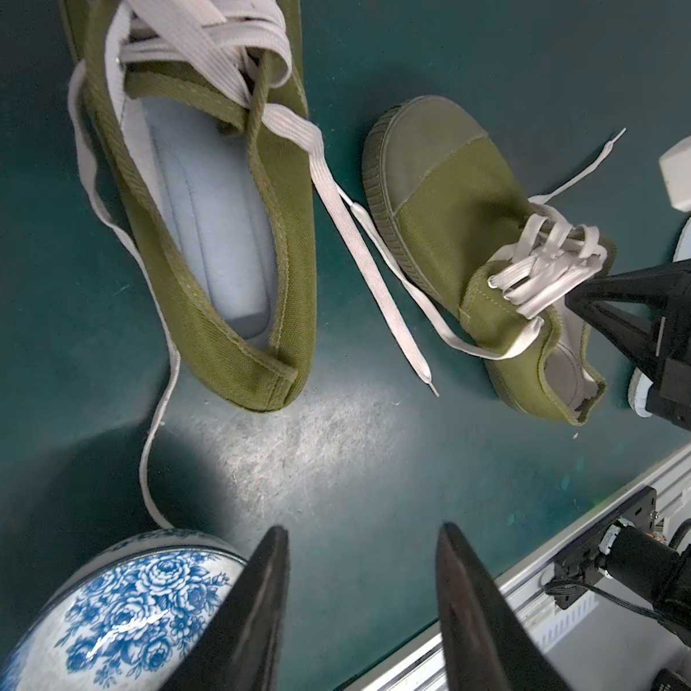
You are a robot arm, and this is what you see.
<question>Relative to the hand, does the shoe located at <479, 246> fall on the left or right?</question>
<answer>I'm going with right.</answer>
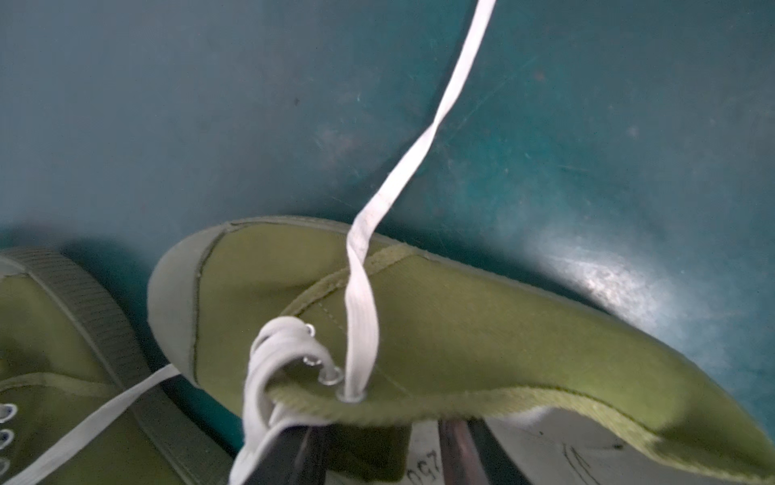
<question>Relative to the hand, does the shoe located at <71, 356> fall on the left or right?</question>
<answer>I'm going with left.</answer>
